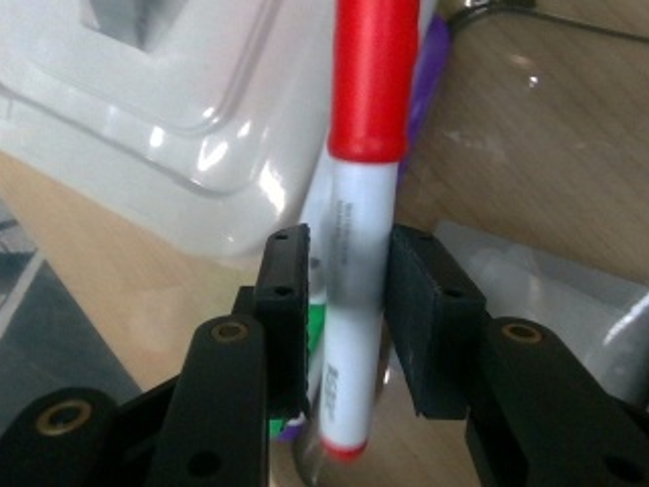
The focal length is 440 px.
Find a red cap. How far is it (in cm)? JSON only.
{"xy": [376, 23], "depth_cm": 8.0}
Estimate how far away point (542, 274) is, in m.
0.13
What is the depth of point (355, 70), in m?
0.08
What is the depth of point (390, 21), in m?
0.08
